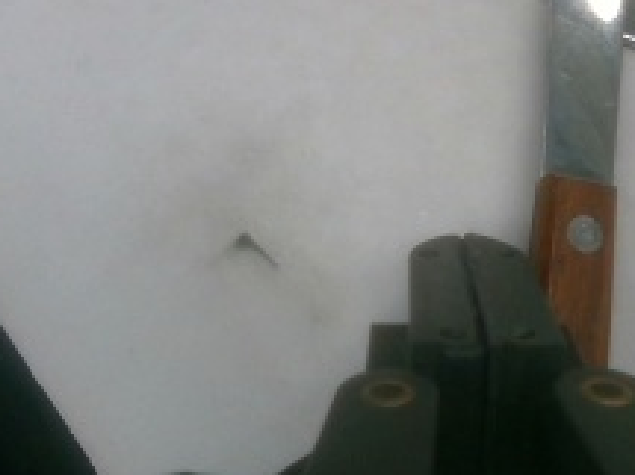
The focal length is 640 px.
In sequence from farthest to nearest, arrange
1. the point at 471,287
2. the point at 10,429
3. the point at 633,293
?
1. the point at 10,429
2. the point at 633,293
3. the point at 471,287

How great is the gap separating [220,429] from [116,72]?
0.075 metres

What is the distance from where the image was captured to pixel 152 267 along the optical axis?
12.7 centimetres

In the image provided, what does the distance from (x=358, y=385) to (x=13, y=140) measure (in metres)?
0.103

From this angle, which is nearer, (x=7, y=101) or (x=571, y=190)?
(x=571, y=190)

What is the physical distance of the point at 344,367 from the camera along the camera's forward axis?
11.5 cm

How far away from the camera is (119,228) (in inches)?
5.13

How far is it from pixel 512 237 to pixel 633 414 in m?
0.055

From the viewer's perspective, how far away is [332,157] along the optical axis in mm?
124

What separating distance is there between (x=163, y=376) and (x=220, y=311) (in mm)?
16

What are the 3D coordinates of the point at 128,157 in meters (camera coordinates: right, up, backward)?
(-0.037, 0.016, -0.133)

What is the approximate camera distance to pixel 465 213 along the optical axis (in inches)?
4.56

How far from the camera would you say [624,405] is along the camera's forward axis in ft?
0.204

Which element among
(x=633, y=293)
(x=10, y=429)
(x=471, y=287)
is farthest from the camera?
(x=10, y=429)

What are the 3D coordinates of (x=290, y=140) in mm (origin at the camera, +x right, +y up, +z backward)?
(-5, 19, -126)

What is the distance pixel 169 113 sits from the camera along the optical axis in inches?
5.23

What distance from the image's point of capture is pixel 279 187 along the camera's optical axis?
0.409 feet

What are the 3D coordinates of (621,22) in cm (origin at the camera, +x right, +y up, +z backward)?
(5.6, 4.0, -11.2)

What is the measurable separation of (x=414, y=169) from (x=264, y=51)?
0.129 ft

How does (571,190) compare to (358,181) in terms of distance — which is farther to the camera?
(358,181)

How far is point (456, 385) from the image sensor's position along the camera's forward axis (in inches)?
2.87

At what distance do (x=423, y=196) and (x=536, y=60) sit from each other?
34 millimetres

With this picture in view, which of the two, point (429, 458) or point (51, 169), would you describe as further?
point (51, 169)
